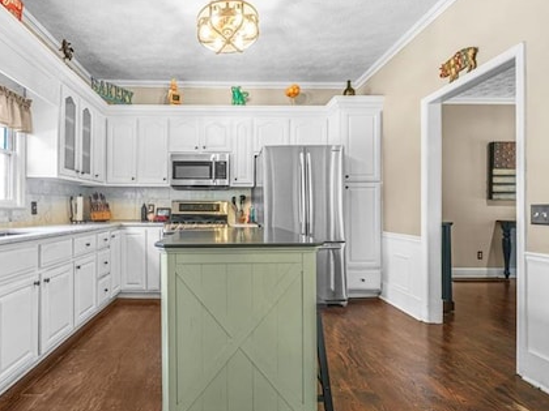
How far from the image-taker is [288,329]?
5.40 ft

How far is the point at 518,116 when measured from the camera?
2.57m

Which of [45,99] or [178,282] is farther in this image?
[45,99]

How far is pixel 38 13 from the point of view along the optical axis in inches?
114

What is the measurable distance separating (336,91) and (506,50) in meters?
2.67

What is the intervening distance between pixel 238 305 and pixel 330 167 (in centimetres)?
273

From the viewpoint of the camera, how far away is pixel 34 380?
2.08 meters

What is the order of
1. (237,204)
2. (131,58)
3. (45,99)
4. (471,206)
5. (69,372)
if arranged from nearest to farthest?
(69,372), (45,99), (131,58), (237,204), (471,206)

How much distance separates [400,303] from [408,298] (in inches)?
6.5

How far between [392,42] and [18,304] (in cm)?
407

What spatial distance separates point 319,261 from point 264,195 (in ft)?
3.13

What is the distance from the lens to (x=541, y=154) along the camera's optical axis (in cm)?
239

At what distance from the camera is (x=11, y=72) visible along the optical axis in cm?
231

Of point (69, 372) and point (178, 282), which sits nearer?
point (178, 282)

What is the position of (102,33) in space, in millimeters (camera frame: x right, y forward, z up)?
(-1678, 3328, 1674)

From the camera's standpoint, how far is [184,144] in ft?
14.8

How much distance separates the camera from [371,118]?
442 cm

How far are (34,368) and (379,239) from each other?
3586 millimetres

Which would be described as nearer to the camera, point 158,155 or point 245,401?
point 245,401

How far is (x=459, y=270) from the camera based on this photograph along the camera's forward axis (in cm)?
582

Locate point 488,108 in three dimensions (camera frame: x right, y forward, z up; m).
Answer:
(3.09, 5.86, 1.43)

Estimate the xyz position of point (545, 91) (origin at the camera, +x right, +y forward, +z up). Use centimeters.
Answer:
(155, 236, 66)

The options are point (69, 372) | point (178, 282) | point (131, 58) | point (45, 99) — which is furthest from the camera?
point (131, 58)
